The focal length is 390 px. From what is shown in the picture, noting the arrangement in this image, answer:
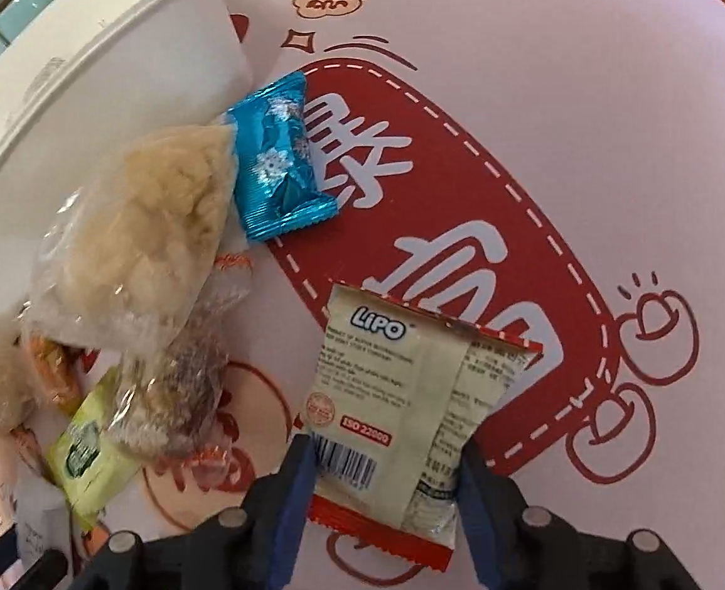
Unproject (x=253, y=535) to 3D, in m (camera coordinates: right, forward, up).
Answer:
(-0.024, 0.066, -0.049)

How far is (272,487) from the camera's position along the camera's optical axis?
0.266 ft

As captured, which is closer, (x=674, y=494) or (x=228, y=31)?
(x=674, y=494)

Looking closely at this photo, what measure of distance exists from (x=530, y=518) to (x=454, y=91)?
17.4cm

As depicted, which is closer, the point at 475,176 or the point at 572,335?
the point at 572,335

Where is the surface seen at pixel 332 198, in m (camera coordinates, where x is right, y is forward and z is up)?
(-0.011, 0.144, 0.037)

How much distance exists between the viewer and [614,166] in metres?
0.140

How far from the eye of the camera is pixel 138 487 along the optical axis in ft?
0.444

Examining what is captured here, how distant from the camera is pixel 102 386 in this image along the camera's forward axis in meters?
0.135

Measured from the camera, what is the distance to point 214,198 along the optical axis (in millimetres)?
128

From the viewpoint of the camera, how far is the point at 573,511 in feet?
0.351

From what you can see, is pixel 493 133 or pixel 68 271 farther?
pixel 493 133

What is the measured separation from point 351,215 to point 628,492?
154 mm

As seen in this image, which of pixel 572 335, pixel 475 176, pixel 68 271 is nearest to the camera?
pixel 68 271

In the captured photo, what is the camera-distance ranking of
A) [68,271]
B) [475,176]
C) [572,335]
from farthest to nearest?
[475,176], [572,335], [68,271]

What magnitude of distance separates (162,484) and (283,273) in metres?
0.105

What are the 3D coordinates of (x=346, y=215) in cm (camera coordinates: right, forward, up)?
(-0.7, 15.1, 3.2)

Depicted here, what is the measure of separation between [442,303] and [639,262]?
8.7 cm

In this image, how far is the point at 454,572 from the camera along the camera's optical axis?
108 mm

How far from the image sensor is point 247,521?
6.9cm

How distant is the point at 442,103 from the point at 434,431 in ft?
0.465

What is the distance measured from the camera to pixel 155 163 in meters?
0.114

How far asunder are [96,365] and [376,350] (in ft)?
0.480
